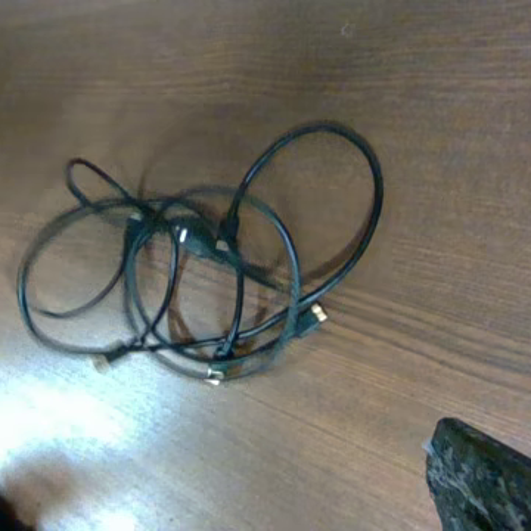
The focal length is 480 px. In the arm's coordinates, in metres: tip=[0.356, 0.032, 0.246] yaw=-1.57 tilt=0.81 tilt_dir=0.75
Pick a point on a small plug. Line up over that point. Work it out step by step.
Small plug: pixel (313, 316)
Going straight down, the gripper lands at: (434, 364)
Error right in the picture ≈ -0.080 m
Error up in the picture ≈ 0.031 m
Picture right, in the arm's axes = (cos(yaw), sin(yaw)) = (cos(-1.57), sin(-1.57)) = (0.001, -1.000)
Picture up, in the arm's axes = (-sin(yaw), cos(yaw)) = (1.000, 0.001)
Move = error right · picture right + error up · picture up = -0.080 · (0.001, -1.000) + 0.031 · (1.000, 0.001) = (0.031, 0.080) m
Target = tip + move = (0.356, 0.032) + (0.031, 0.080) = (0.387, 0.112) m
Distance to move = √(0.031² + 0.080²) = 0.086 m
Lined up before moving (within 0.02 m)? 0.086 ≥ 0.02, so no
